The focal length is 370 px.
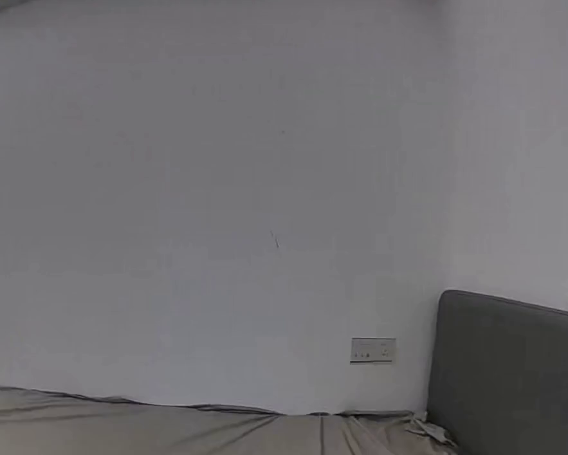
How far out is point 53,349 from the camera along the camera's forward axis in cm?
119.3

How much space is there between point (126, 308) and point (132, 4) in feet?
4.240

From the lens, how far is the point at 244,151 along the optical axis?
131.7 cm

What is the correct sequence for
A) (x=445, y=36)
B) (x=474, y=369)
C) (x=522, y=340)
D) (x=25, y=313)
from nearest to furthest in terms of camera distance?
1. (x=522, y=340)
2. (x=474, y=369)
3. (x=25, y=313)
4. (x=445, y=36)

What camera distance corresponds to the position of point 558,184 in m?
0.790

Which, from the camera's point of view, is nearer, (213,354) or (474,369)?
(474,369)

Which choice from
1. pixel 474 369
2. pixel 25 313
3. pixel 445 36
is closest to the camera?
pixel 474 369

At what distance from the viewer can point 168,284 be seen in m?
1.254

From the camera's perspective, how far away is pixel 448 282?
4.371 ft

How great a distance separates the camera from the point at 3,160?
4.093 feet

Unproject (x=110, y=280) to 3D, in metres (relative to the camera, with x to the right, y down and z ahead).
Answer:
(-0.636, 0.176, 1.238)

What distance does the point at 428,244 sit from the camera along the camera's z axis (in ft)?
4.389

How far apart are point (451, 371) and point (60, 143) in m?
1.691

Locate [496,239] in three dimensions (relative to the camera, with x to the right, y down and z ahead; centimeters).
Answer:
(67.9, 0.4, 106.3)

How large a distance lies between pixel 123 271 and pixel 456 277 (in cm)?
124.2

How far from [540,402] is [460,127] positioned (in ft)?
3.369

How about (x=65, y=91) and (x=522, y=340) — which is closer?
(x=522, y=340)

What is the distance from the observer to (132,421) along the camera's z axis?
1.039 metres

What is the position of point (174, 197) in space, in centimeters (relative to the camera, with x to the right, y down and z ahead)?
(-39.0, -11.6, 128.4)

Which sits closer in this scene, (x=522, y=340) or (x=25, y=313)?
(x=522, y=340)

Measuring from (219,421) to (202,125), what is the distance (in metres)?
1.067

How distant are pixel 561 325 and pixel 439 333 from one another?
0.631 meters

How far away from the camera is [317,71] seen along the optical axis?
53.85 inches
